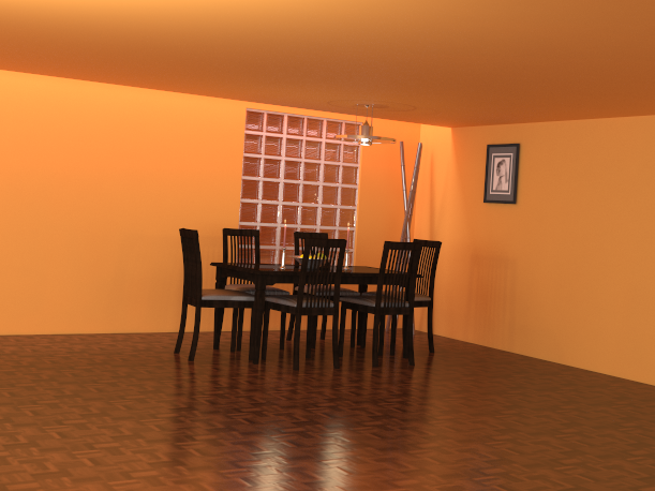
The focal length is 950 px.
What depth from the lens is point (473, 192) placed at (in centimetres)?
752

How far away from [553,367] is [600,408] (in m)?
1.39

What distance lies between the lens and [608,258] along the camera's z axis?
6.32m

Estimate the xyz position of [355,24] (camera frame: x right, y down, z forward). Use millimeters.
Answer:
(110, -875, 3723)

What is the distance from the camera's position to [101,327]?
6807 mm

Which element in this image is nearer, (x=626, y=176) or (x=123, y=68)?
(x=123, y=68)

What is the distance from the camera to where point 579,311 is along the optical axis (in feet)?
21.4

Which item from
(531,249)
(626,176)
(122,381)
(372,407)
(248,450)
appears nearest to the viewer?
(248,450)

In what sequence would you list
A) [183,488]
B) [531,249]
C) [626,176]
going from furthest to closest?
1. [531,249]
2. [626,176]
3. [183,488]

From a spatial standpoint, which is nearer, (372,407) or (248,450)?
(248,450)

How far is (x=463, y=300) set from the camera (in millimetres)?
7586

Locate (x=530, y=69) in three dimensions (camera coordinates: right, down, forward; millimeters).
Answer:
(977, -850, 4529)

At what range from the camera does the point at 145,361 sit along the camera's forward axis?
574 centimetres

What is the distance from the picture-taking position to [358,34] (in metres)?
3.94

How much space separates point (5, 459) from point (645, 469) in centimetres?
250

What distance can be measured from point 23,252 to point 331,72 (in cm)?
269

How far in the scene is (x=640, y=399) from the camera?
215 inches

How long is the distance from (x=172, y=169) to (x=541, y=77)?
3165mm

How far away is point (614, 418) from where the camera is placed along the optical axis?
4.87m

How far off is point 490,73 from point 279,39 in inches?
46.6

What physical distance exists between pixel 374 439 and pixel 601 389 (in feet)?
6.99

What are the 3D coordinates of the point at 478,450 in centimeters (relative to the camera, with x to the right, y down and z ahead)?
(64, 87, 403)

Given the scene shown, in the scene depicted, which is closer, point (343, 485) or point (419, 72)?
point (343, 485)
